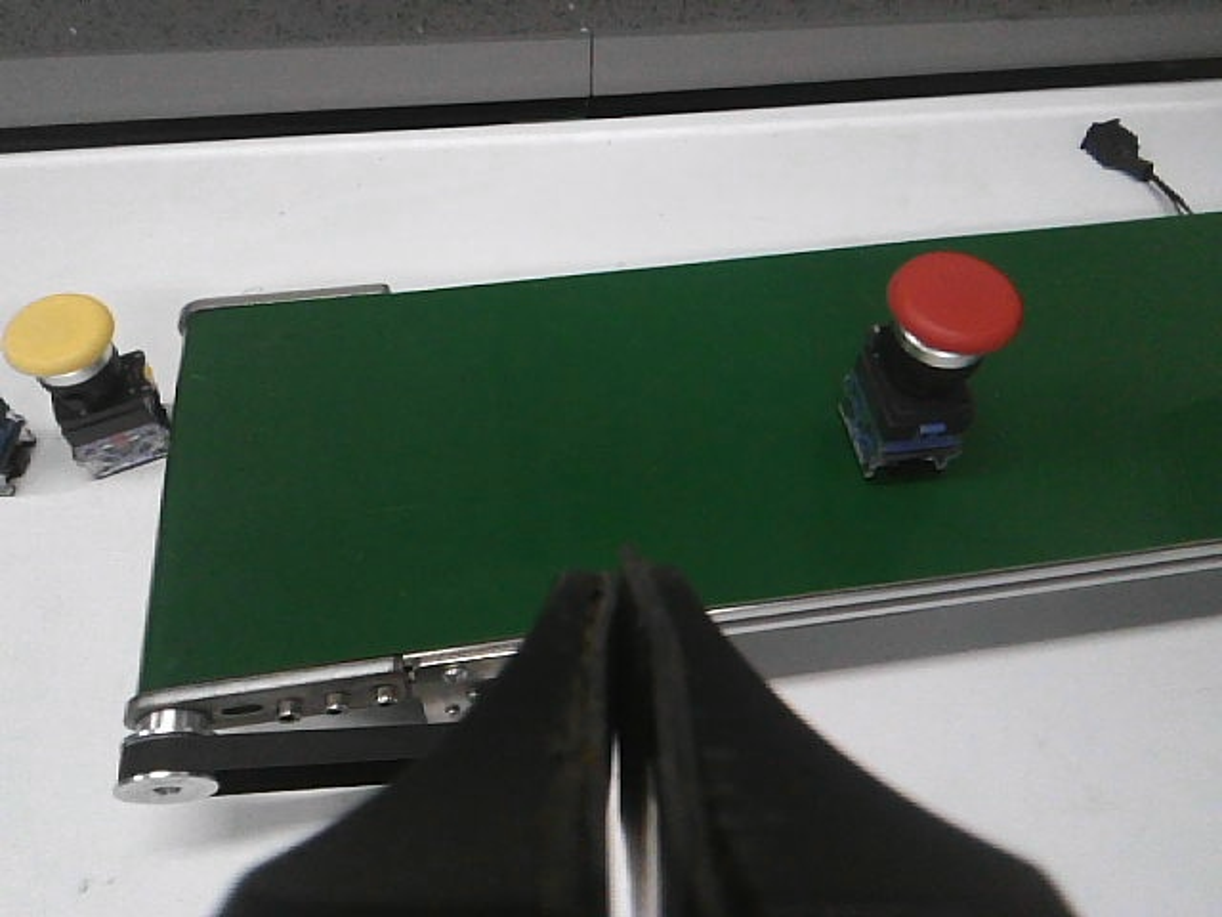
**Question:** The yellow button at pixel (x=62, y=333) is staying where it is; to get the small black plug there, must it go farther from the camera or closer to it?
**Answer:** Closer

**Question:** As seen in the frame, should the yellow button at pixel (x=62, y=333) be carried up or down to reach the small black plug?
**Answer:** Up

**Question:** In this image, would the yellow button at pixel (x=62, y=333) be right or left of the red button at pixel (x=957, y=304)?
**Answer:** Left

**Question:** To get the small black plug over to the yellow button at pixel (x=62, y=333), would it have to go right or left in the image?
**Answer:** Left

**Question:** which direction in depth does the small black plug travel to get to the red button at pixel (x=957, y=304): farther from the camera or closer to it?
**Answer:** Closer

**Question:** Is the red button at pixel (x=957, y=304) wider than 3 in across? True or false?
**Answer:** False

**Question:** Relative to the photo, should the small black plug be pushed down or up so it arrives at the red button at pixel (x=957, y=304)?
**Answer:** Down

